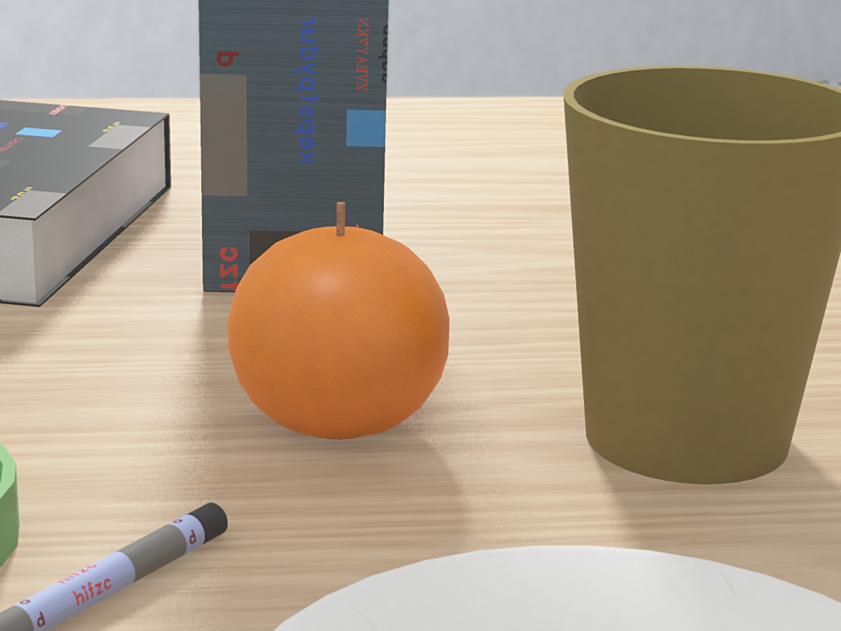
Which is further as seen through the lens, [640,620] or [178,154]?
[178,154]

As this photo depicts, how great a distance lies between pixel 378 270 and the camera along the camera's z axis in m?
0.52

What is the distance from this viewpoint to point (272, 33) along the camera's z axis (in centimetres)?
62.8

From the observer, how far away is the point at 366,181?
0.65 metres

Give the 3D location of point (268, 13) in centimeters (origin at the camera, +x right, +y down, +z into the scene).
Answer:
(-5.4, -10.7, 62.6)

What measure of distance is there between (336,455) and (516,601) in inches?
4.68

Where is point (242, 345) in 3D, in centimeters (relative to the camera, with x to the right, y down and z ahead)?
(-5.3, 0.9, 52.6)

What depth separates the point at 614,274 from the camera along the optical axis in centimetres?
50.7

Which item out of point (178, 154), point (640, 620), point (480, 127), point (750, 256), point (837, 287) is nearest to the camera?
point (640, 620)

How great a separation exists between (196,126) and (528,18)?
125.63 inches

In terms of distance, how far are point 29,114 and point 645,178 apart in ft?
1.19

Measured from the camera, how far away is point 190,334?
0.62m

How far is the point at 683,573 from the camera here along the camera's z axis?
1.437 feet

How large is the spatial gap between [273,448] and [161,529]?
7.6 cm

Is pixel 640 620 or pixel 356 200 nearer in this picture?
pixel 640 620

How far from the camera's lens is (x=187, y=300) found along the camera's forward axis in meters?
0.66

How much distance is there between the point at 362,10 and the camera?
626mm

